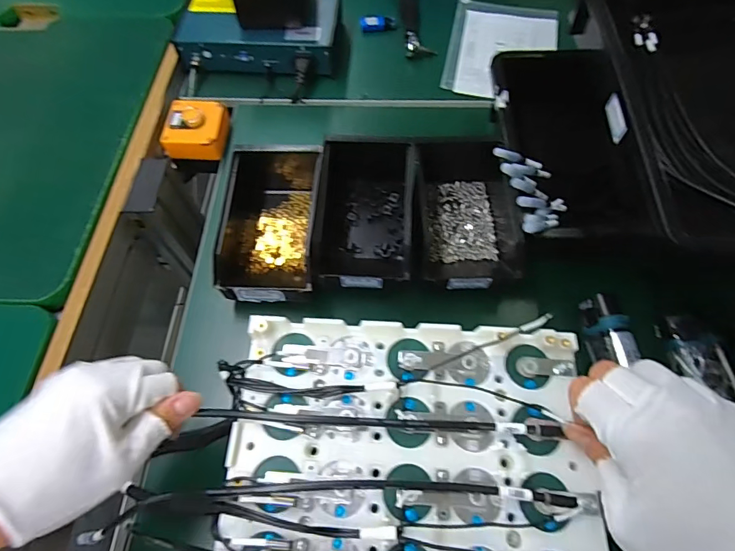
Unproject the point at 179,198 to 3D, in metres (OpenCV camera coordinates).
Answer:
(-0.257, -0.105, 0.597)

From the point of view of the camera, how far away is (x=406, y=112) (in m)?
0.616

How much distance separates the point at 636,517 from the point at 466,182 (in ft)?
1.359

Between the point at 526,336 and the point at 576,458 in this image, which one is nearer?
the point at 576,458

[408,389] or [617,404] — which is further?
[408,389]

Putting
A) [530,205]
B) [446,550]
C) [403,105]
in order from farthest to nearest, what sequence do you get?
[403,105], [530,205], [446,550]

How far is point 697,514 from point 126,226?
57.1 centimetres

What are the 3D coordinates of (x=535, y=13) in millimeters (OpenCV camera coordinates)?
(280, -439, 729)

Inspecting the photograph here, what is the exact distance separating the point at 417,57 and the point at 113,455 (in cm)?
66.4

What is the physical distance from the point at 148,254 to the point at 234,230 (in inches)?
6.33

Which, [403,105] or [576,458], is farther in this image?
[403,105]

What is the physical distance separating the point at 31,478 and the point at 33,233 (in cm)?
64.1

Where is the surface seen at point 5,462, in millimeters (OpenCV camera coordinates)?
(-197, 101, 243)

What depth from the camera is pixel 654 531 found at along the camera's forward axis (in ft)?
0.742

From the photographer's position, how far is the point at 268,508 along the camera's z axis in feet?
0.930

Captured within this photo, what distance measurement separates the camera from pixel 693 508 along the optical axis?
213mm

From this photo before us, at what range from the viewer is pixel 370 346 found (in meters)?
0.328

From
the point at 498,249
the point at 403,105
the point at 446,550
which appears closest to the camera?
the point at 446,550

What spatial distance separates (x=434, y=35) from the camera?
71.6cm

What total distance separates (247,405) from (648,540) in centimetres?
24.1

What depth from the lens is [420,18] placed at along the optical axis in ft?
2.434

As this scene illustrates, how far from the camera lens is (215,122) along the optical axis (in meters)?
0.583

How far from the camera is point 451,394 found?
12.30 inches
